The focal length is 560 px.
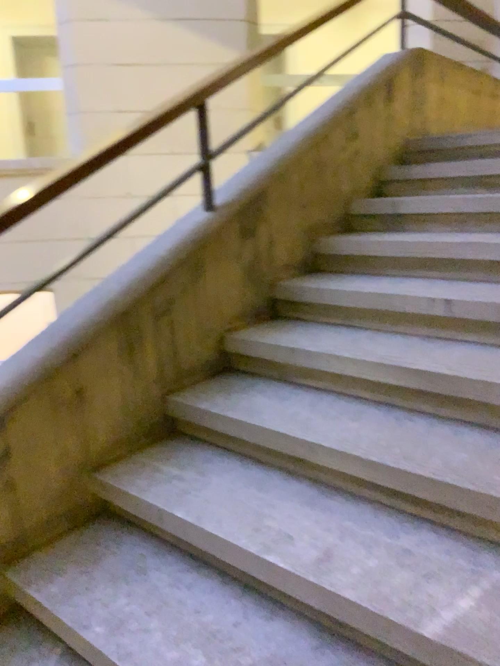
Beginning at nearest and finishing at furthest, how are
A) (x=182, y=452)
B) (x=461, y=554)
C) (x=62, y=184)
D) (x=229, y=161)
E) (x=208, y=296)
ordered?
(x=461, y=554), (x=62, y=184), (x=182, y=452), (x=208, y=296), (x=229, y=161)

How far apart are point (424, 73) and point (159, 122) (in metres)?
2.25

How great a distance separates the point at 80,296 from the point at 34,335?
207 mm

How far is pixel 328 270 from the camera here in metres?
2.56

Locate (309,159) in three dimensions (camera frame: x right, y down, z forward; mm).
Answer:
(282, -771, 2578)

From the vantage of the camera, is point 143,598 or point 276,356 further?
point 276,356

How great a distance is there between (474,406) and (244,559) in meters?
0.80

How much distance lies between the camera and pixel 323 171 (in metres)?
2.67

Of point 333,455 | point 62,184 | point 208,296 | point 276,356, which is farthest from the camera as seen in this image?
point 208,296

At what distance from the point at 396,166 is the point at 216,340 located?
1.60 m

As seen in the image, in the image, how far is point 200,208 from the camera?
7.18 feet

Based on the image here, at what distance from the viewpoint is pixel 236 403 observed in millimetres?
1853

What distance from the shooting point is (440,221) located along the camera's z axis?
8.36 feet

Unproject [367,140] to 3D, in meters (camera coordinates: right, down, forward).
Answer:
(0.63, -0.99, 2.98)

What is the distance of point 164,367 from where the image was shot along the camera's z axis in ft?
6.61

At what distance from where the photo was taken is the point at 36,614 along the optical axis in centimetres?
143

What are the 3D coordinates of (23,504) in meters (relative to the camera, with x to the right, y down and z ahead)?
(-0.66, 0.52, 1.63)

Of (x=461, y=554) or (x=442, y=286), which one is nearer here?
(x=461, y=554)

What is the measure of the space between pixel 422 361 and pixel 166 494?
2.79ft

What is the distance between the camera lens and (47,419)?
1665mm

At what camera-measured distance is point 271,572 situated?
51.5 inches

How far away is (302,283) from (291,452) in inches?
33.3

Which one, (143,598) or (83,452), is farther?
(83,452)
